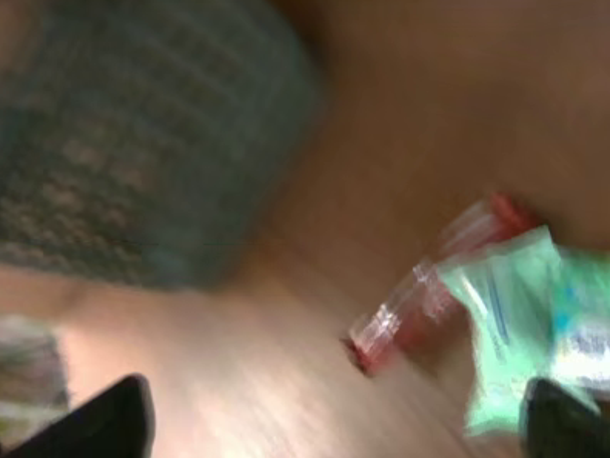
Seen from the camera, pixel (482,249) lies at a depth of 15.0 in.
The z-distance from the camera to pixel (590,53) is 14.6 in.
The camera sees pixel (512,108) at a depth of 16.0 in.
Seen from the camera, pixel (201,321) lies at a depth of 24.1 in.
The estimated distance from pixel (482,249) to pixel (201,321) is 14.3 in.
